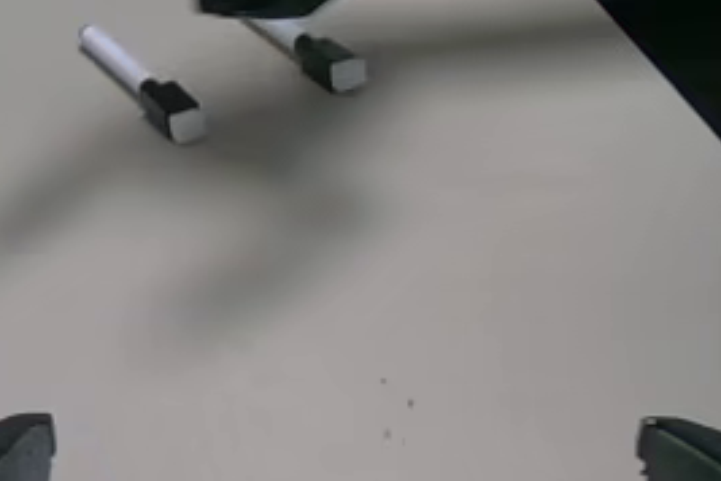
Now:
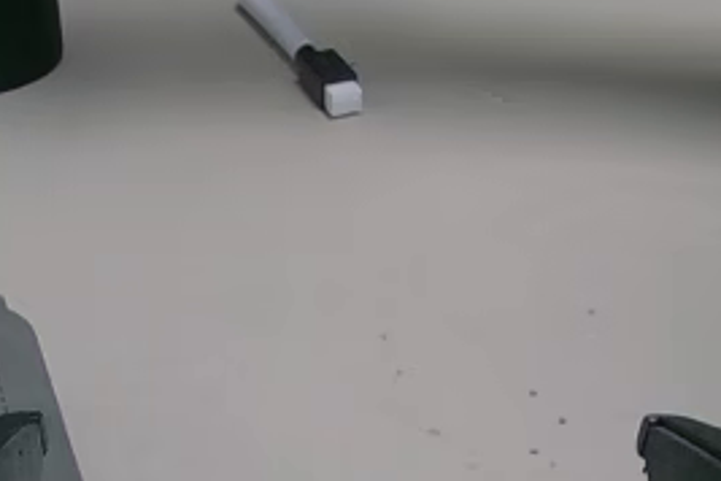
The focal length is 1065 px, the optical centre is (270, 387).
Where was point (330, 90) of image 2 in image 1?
[174, 120]
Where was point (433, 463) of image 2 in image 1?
[302, 459]
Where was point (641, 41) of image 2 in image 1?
[463, 43]
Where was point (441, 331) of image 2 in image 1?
[299, 335]
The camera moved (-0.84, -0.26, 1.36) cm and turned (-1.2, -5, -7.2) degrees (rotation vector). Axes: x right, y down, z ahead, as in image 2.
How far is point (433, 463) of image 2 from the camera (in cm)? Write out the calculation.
Match in image 1: (302, 459)
Lens distortion: small
Corrected for the turn = (302, 459) rotated by (1.2, 5, 7.2) degrees = (387, 446)
Disparity in x = 387 - 433 = -46 px
Pixels from centre = 387 - 270 = 117 px
Depth = (focal length · move right - pixels from centre · move ahead) / disparity = (1065 · (-0.84) - 117 · 1.36) / (-46) = (-894.6 - 159.12) / (-46) = -1053.72 / (-46) = 22.9 cm
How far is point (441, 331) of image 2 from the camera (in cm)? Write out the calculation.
Match in image 1: (299, 335)
Lens distortion: small
Corrected for the turn = (299, 335) rotated by (1.2, 5, 7.2) degrees = (400, 322)
Disparity in x = 400 - 441 = -41 px
Pixels from centre = 400 - 270 = 130 px
Depth = (focal length · move right - pixels from centre · move ahead) / disparity = (1065 · (-0.84) - 130 · 1.36) / (-41) = (-894.6 - 176.8) / (-41) = -1071.4 / (-41) = 26.1 cm
